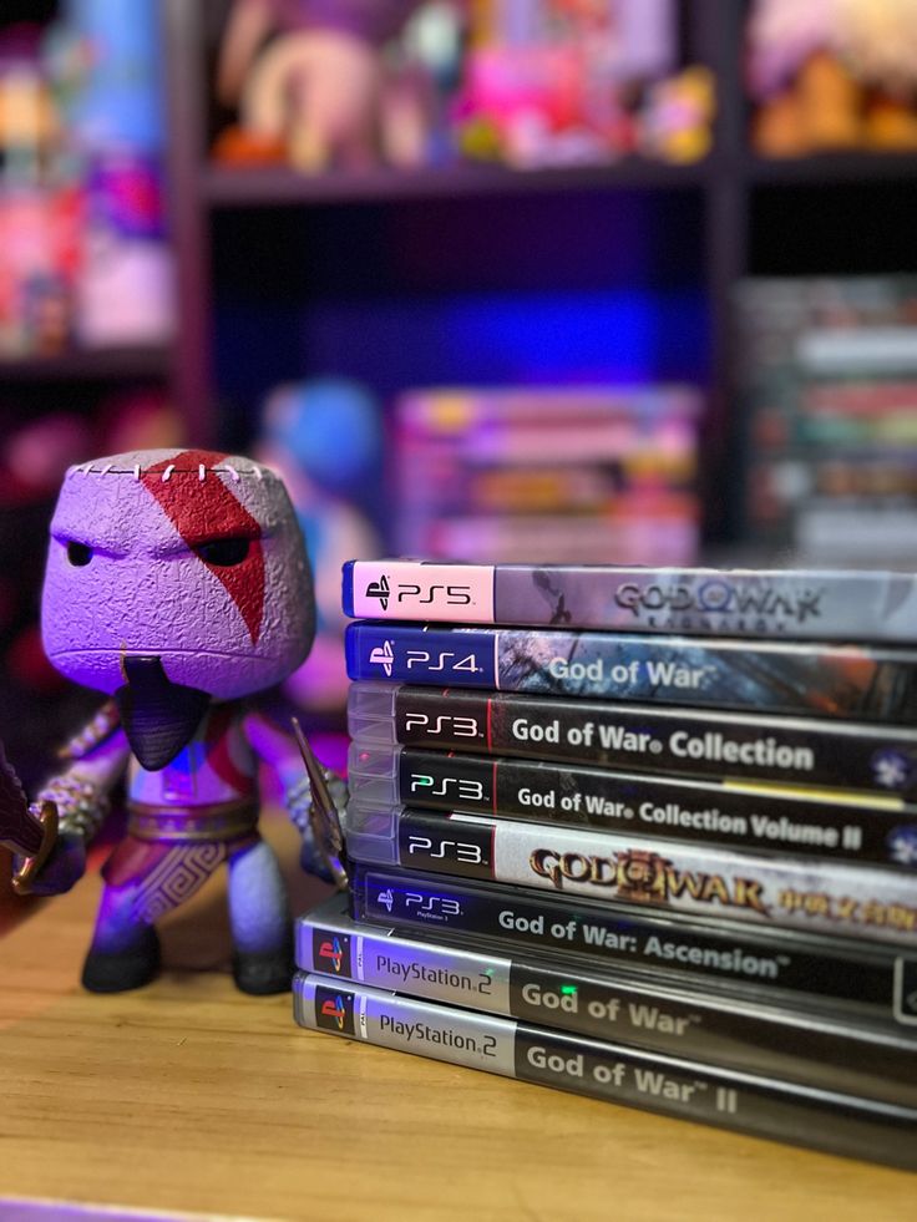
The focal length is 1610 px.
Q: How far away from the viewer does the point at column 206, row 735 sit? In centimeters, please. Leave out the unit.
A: 44.4
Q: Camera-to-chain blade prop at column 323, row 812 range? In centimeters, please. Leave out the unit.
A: 43.2
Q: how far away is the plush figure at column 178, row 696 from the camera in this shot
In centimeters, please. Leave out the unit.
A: 42.9
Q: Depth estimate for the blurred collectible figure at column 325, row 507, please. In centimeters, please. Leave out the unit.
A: 83.7
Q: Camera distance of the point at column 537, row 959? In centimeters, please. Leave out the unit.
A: 39.8
